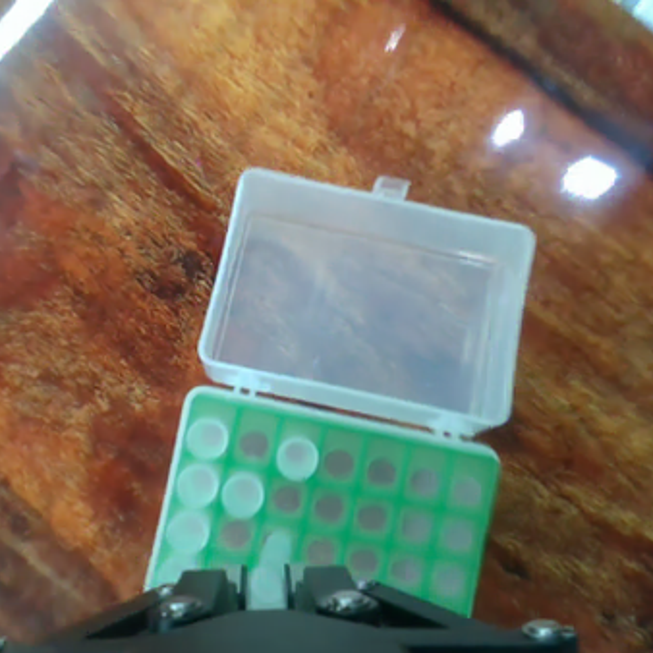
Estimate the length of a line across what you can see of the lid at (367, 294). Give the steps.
Real size ≈ 13.9 cm
Edge pixels: (221, 263), (519, 327)
Size in the image = √((519 − 221)² + (327 − 263)²) = 305 px
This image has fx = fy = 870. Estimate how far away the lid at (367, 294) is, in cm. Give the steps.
Depth = focal length × real size ÷ size in the image = 870 × 13.9 ÷ 305 = 39.6 cm
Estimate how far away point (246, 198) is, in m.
0.39
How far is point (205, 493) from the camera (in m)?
0.33
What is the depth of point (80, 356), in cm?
47.0
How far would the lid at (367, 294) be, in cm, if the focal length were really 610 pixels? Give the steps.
Depth = focal length × real size ÷ size in the image = 610 × 13.9 ÷ 305 = 27.8 cm
